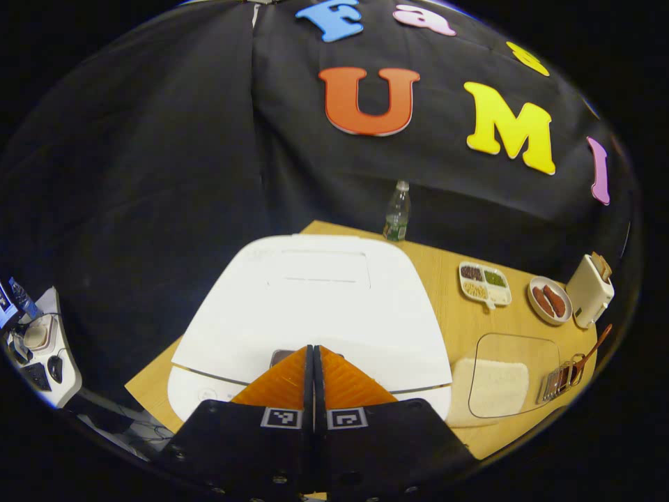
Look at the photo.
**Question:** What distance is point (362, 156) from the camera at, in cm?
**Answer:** 59.4 centimeters

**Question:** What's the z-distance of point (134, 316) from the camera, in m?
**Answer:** 0.517 meters

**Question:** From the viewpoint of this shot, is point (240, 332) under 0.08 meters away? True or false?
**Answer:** false

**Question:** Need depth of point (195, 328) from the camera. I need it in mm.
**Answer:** 169 millimeters

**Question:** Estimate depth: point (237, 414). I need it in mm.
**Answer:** 57 millimeters

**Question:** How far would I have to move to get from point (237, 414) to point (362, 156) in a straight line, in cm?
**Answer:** 67.2 centimeters

